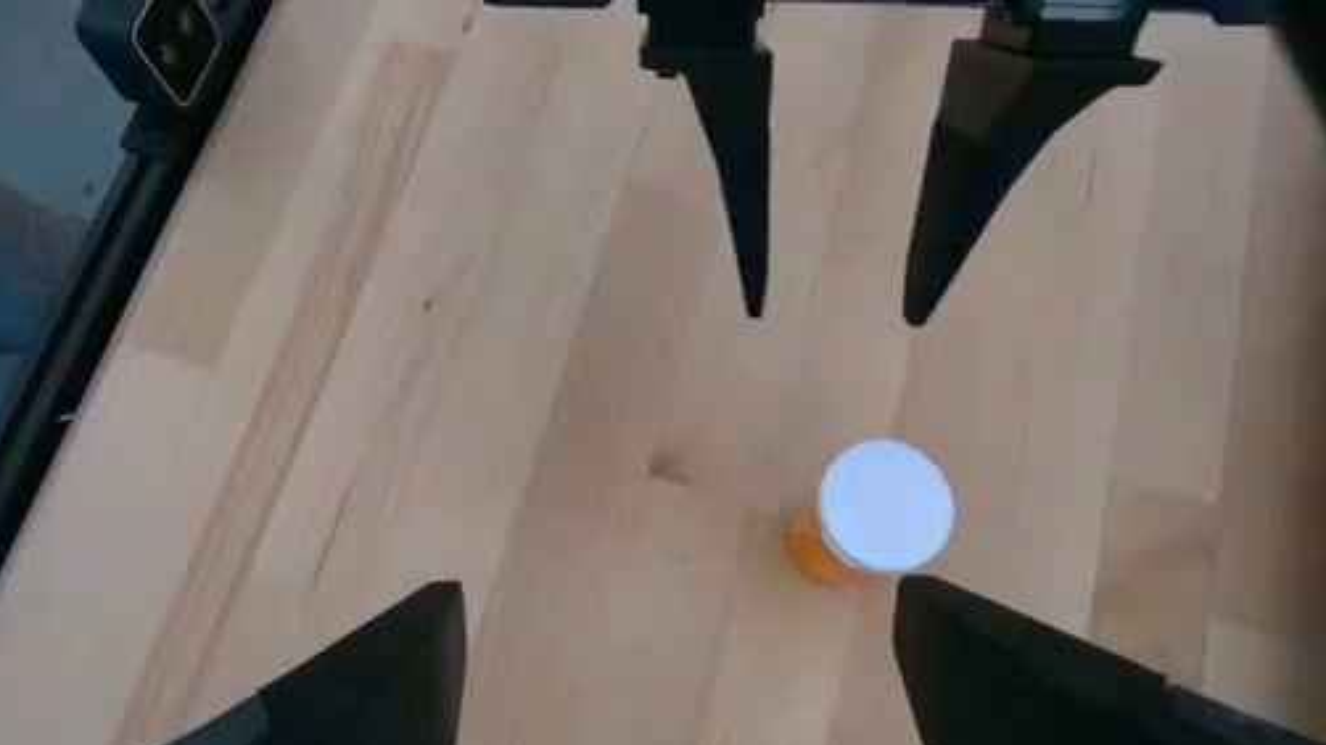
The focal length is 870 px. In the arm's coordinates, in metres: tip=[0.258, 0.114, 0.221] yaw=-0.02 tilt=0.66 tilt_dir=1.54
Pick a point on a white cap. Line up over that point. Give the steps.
White cap: pixel (883, 500)
Where the gripper would land: (627, 701)
Error right in the image ≈ 0.083 m
Error up in the image ≈ 0.063 m
Image right, in the arm's axes = (cos(yaw), sin(yaw)) = (cos(-0.02), sin(-0.02)) = (1.000, -0.020)
Image up, in the arm's axes = (-sin(yaw), cos(yaw)) = (0.020, 1.000)
Move = error right × image right + error up × image up = 0.083 × (1.000, -0.020) + 0.063 × (0.020, 1.000) = (0.084, 0.061) m
New position = tip + move = (0.258, 0.114) + (0.084, 0.061) = (0.342, 0.175) m
Distance to move = √(0.084² + 0.061²) = 0.104 m
Lined up before the move (within 0.02 m)? 0.104 ≥ 0.02, so no
